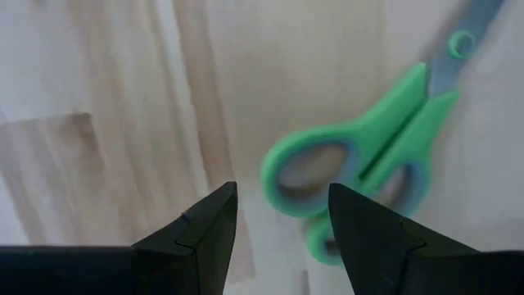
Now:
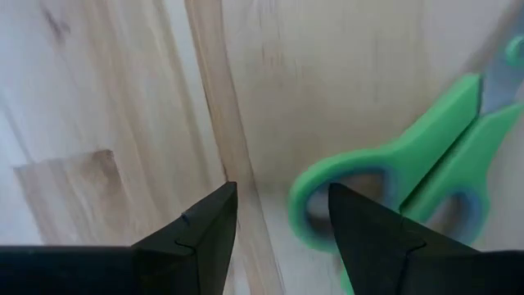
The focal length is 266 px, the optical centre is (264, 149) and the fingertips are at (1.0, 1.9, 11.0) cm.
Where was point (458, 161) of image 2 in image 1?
[408, 137]
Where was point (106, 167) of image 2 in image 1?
[82, 130]
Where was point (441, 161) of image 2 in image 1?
[395, 137]
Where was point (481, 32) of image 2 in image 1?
[428, 27]
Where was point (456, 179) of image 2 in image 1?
[406, 153]
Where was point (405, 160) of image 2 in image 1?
[365, 135]
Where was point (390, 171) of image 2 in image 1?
[352, 144]
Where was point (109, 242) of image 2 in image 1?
[84, 207]
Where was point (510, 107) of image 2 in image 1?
[448, 93]
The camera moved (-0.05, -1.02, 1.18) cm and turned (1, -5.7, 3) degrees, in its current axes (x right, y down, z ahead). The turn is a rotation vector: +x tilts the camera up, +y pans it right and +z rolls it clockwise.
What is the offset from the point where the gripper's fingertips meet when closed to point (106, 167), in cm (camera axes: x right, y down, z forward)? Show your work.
Same point in image 1: (82, 130)
Lens distortion: small
Without the rotation = (82, 130) rotated by (-1, 5.7, -3) degrees = (118, 144)
Disparity in y = 144 − 167 = -23 px
Pixels from centre = 144 − 149 = -5 px
Depth = (focal length × move down − pixels from centre × move ahead) ÷ disparity = (266 × (-1.02) − (-5) × 1.18) ÷ (-23) = (-271.32 − (-5.9)) ÷ (-23) = -265.42 ÷ (-23) = 11.5 cm
Right of the camera = (x − centre x) × depth ÷ focal length = (106 − 264) × 11.5 ÷ 266 = -6.8 cm
Down from the camera = (y − centre y) × depth ÷ focal length = (167 − 149) × 11.5 ÷ 266 = 0.8 cm
Offset = (right, down, depth) − fingertips = (-6.8, 0.8, 11.5) − (1.0, 1.9, 11.0) = (-7.8, -1.1, 0.5) cm
Between the fingers? no
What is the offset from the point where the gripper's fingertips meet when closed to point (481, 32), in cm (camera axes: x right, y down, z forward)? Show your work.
Same point in image 1: (428, 27)
Lens distortion: small
Without the rotation = (428, 27) rotated by (-1, 5.7, -3) degrees = (458, 15)
Disparity in x = 458 − 481 = -23 px
Pixels from centre = 458 − 264 = 194 px
Depth = (focal length × move right − pixels from centre × move ahead) ÷ disparity = (266 × (-0.05) − 194 × 1.18) ÷ (-23) = (-13.3 − 228.92) ÷ (-23) = -242.22 ÷ (-23) = 10.5 cm
Right of the camera ≈ 8.7 cm
Down from the camera ≈ -4.7 cm
Offset = (right, down, depth) − fingertips = (8.7, -4.7, 10.5) − (1.0, 1.9, 11.0) = (7.7, -6.6, -0.5) cm
Between the fingers? no
